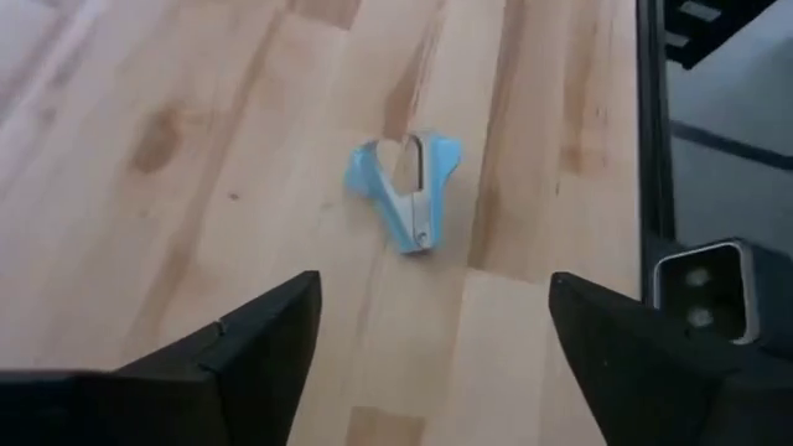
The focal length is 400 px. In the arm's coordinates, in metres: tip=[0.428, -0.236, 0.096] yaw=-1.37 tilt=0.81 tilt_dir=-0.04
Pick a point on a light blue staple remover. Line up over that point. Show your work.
Light blue staple remover: pixel (411, 211)
Going straight down, the gripper lands at: (381, 340)
Offset right in the picture ≈ 0.009 m
Offset up in the picture ≈ 0.054 m
Picture right, in the arm's axes = (cos(yaw), sin(yaw)) = (cos(-1.37), sin(-1.37)) = (0.199, -0.980)
Picture up, in the arm's axes = (-sin(yaw), cos(yaw)) = (0.980, 0.199)
Move = offset right × picture right + offset up × picture up = 0.009 × (0.199, -0.980) + 0.054 × (0.980, 0.199) = (0.055, 0.002) m
New position = tip + move = (0.428, -0.236) + (0.055, 0.002) = (0.483, -0.234) m
Distance to move = √(0.055² + 0.002²) = 0.055 m
Lined up before the move (within 0.02 m)? 0.055 ≥ 0.02, so no
